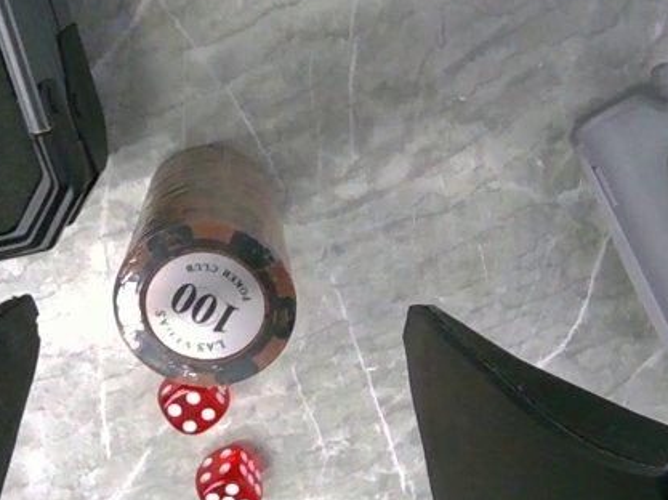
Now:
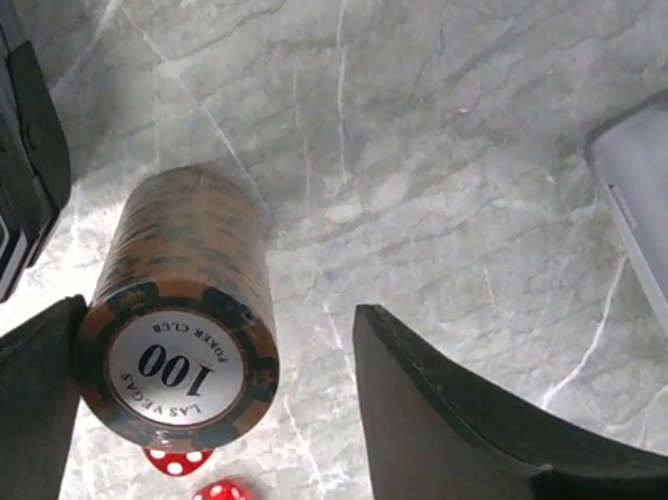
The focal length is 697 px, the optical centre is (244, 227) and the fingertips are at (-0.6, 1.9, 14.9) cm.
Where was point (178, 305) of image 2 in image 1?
[210, 247]
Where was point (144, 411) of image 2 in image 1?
[175, 345]
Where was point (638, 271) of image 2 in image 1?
[620, 250]
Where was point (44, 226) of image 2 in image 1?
[86, 184]
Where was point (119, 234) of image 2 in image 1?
[150, 198]
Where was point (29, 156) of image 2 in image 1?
[75, 122]
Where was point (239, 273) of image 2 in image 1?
[262, 224]
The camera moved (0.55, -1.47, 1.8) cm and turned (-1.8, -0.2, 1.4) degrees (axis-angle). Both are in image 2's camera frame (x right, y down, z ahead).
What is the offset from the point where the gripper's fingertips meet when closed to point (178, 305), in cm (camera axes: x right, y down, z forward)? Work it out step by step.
In image 1: (210, 247)
Lens distortion: small
Without the rotation = (210, 247) rotated by (1.8, 0.2, -1.4) degrees = (213, 226)
Disparity in y = 226 - 305 = -79 px
Pixels from centre = 226 - 227 = -1 px
Depth = (focal length · move down - pixels from centre · move ahead) / disparity = (697 · (-1.47) - (-1) · 1.8) / (-79) = (-1024.59 - (-1.8)) / (-79) = -1022.79 / (-79) = 12.9 cm
Right of the camera = (x - centre x) · depth / focal length = (178 - 244) · 12.9 / 697 = -1.2 cm
Down from the camera = (y - centre y) · depth / focal length = (305 - 227) · 12.9 / 697 = 1.4 cm
From the fingertips = (right, down, depth) - fingertips = (-1.2, 1.4, 12.9) - (-0.6, 1.9, 14.9) = (-0.6, -0.5, -2.0) cm
Between the fingers? no
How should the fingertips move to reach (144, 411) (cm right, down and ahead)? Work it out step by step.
In image 1: (175, 345)
Lens distortion: small
Without the rotation = (175, 345) rotated by (1.8, 0.2, -1.4) degrees = (180, 324)
Disparity in y = 324 - 411 = -87 px
Pixels from centre = 324 - 227 = 97 px
Depth = (focal length · move down - pixels from centre · move ahead) / disparity = (697 · (-1.47) - 97 · 1.8) / (-87) = (-1024.59 - 174.6) / (-87) = -1199.19 / (-87) = 13.8 cm
Right of the camera = (x - centre x) · depth / focal length = (144 - 244) · 13.8 / 697 = -2.0 cm
Down from the camera = (y - centre y) · depth / focal length = (411 - 227) · 13.8 / 697 = 3.6 cm
From the fingertips = (right, down, depth) - fingertips = (-2.0, 3.6, 13.8) - (-0.6, 1.9, 14.9) = (-1.4, 1.7, -1.1) cm
Between the fingers? yes
